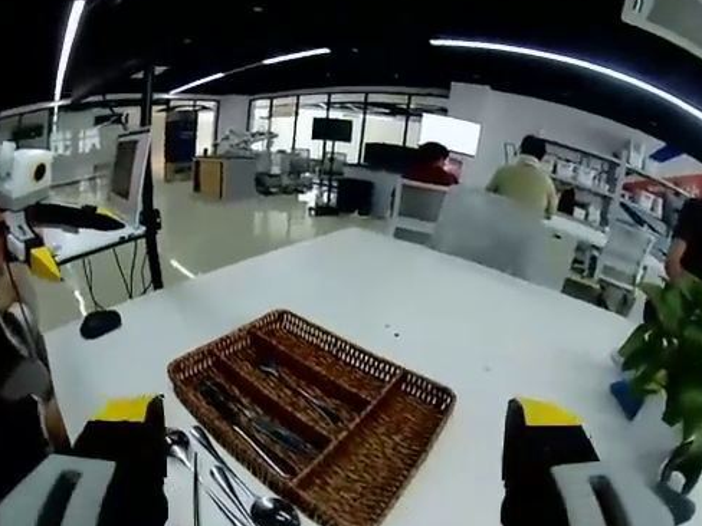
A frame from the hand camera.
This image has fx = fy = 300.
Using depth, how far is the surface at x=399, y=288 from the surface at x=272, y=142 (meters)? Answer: 5.77 m
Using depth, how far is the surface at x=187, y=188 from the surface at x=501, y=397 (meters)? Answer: 6.68 m
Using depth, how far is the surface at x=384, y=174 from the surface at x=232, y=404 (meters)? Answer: 4.37 m
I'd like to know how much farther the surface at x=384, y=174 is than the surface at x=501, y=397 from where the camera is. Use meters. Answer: 3.95 m
